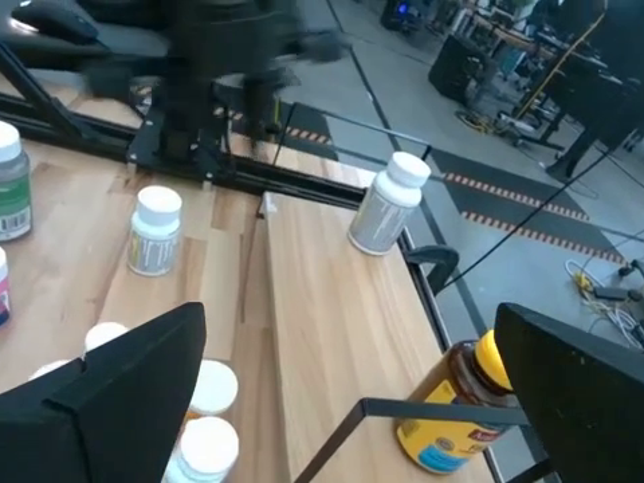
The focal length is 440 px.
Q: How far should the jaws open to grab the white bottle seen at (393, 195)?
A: 61 millimeters.
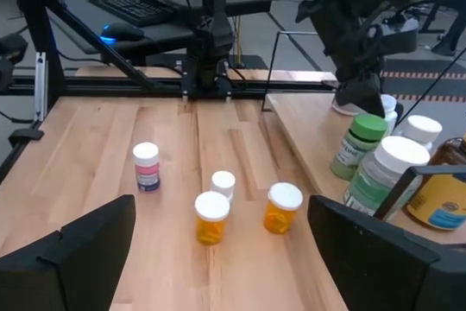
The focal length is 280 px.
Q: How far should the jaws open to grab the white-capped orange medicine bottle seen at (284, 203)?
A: 40 millimeters.
